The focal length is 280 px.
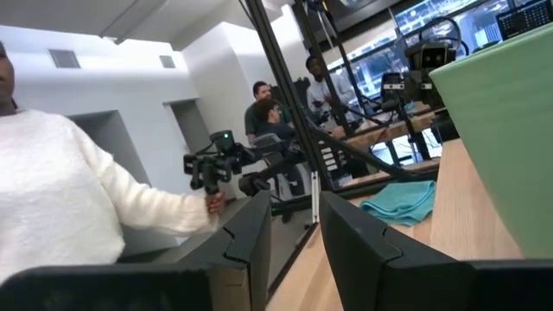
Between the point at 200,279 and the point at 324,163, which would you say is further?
the point at 324,163

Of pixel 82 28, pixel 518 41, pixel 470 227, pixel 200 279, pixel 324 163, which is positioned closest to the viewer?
pixel 200 279

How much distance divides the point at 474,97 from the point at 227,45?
450.7 cm

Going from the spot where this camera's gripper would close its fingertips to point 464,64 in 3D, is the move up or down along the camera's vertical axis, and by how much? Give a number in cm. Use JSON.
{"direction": "up", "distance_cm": 6.2}

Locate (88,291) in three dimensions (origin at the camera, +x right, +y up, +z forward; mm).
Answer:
(-23, -17, 34)

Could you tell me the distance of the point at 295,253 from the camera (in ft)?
2.032

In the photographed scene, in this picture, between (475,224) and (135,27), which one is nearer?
(475,224)

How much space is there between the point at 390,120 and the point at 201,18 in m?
3.694

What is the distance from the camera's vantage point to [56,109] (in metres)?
3.158

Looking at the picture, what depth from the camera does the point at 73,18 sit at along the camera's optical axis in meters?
3.303

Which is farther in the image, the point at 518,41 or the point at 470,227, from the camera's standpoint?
the point at 470,227

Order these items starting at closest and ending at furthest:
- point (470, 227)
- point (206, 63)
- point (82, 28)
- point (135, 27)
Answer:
point (470, 227) → point (82, 28) → point (135, 27) → point (206, 63)

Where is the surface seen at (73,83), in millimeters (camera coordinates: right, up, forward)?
(-2438, 871, 3376)

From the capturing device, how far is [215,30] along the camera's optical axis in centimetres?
428.3

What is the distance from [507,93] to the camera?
0.125 m

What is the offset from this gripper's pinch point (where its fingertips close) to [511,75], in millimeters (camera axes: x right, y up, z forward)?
(90, 53, 10)

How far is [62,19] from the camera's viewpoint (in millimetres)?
3255

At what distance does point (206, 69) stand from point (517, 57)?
4770 millimetres

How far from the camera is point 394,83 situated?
22.94 inches

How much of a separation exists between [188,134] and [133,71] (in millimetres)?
1208

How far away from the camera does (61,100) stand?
3.219 meters

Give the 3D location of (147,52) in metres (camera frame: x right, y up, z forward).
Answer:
(-1.971, 1.587, 4.311)

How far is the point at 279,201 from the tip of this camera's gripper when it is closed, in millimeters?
875

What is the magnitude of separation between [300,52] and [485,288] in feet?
13.346

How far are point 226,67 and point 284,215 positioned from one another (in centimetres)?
385.3

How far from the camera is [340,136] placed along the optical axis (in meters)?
1.997

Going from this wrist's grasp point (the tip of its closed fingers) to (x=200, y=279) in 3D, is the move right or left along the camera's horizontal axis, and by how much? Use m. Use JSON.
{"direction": "left", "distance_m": 0.020}
